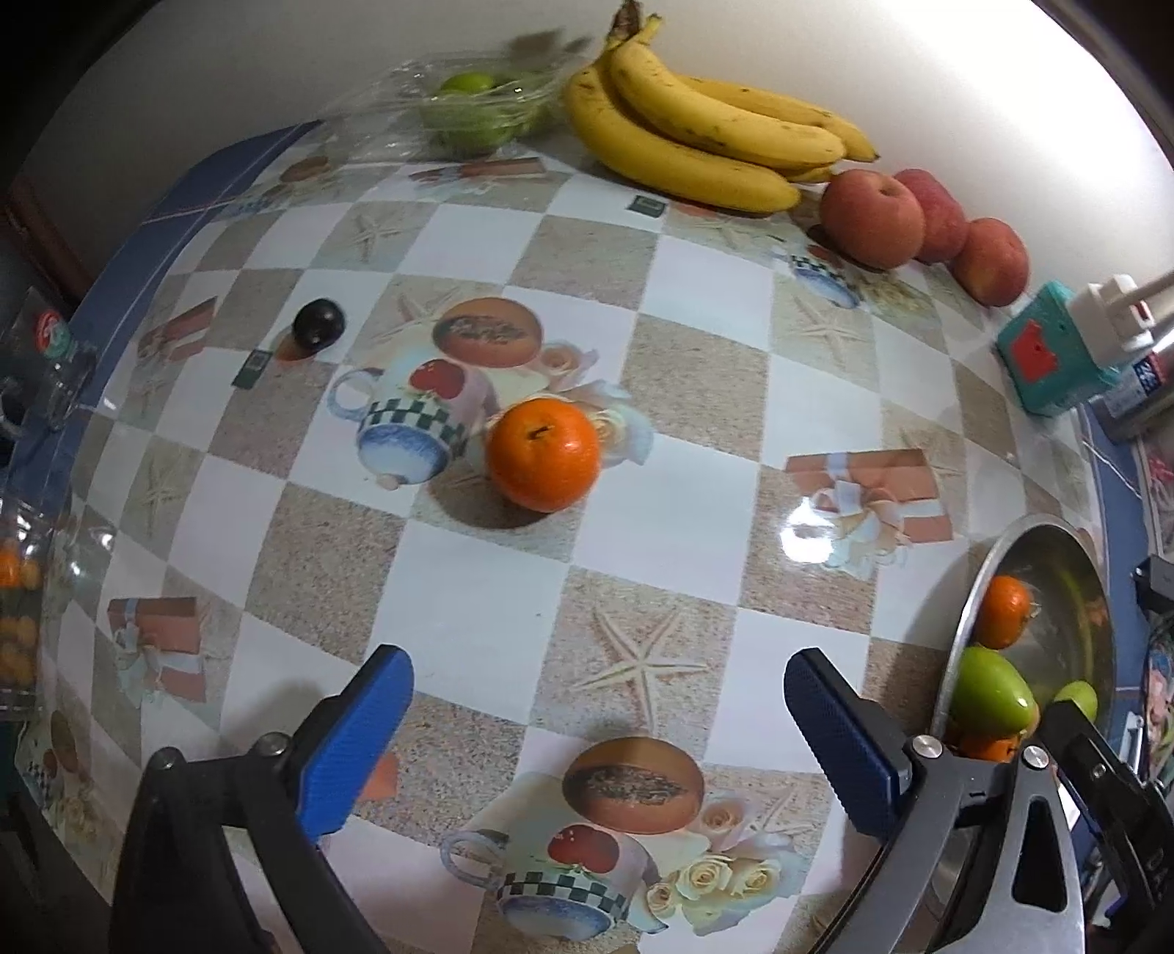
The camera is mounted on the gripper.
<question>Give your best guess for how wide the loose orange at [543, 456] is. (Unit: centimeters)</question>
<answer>4.1 cm</answer>
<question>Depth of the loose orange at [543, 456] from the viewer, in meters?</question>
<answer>0.142 m</answer>
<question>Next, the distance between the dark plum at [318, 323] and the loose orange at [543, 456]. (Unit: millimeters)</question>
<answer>139 mm</answer>
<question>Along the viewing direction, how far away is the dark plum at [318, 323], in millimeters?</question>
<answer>171 mm</answer>
